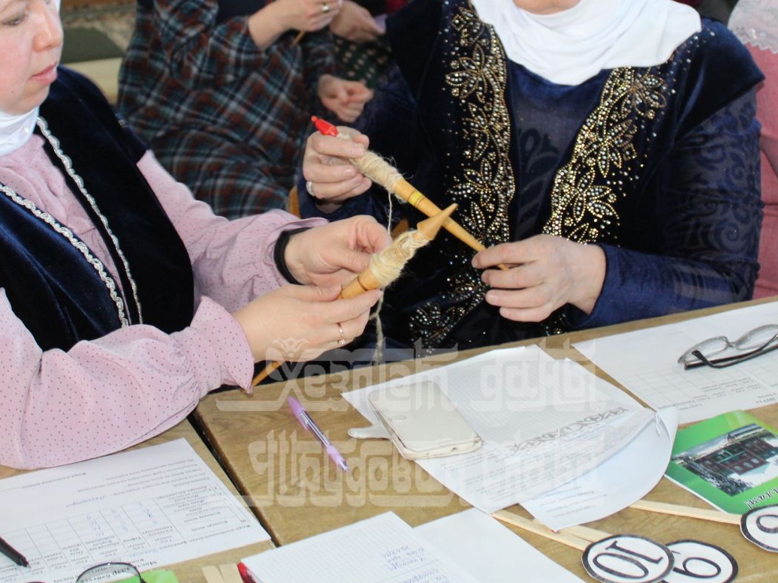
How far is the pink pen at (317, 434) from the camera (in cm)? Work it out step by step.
Opposite edges: (287, 396), (346, 471)
Physical size parallel to the image plane ≈ 10.2 cm
Apparent size = √((346 − 287)² + (471 − 396)²) = 95 px
Focal length ≈ 1210 px
Distance = focal length × physical size ÷ apparent size = 1210 × 10.2 ÷ 95 = 129.9 cm
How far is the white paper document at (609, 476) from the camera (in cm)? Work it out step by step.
Opposite edges: (528, 511), (678, 412)
Physical size parallel to the image plane ≈ 17.9 cm
Apparent size = √((678 − 528)² + (511 − 412)²) = 180 px
Distance = focal length × physical size ÷ apparent size = 1210 × 17.9 ÷ 180 = 120.3 cm
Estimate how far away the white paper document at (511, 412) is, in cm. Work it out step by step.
Opposite edges: (344, 393), (651, 418)
Physical size parallel to the image plane ≈ 33.4 cm
Apparent size = √((651 − 344)² + (418 − 393)²) = 308 px
Distance = focal length × physical size ÷ apparent size = 1210 × 33.4 ÷ 308 = 131.2 cm
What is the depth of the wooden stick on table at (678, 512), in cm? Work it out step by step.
Opposite edges: (631, 504), (740, 520)
Physical size parallel to the image plane ≈ 10.6 cm
Apparent size = √((740 − 631)² + (520 − 504)²) = 110 px
Distance = focal length × physical size ÷ apparent size = 1210 × 10.6 ÷ 110 = 116.6 cm
